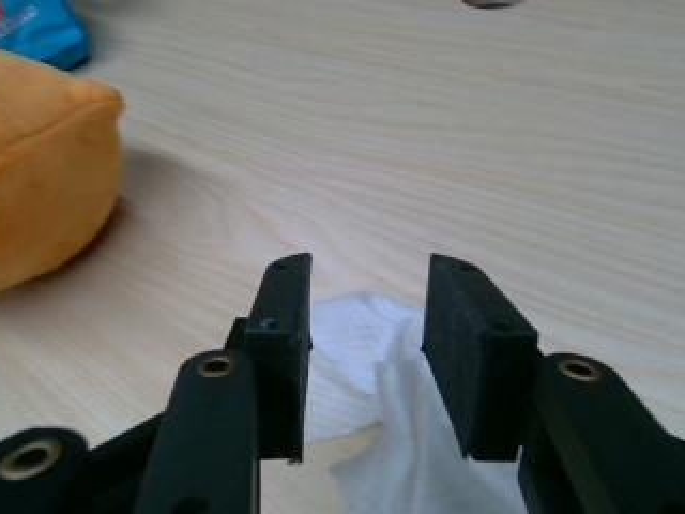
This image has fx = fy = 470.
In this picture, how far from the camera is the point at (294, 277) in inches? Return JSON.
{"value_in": 4}
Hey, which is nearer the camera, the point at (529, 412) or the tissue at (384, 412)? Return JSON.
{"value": "point at (529, 412)"}
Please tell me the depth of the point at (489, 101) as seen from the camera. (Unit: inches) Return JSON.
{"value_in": 11}
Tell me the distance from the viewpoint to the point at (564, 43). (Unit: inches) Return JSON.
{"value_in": 12}
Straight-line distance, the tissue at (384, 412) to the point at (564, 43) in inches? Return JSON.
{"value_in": 10}
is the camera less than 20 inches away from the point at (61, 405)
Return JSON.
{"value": true}
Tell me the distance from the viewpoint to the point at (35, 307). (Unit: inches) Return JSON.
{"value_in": 9}
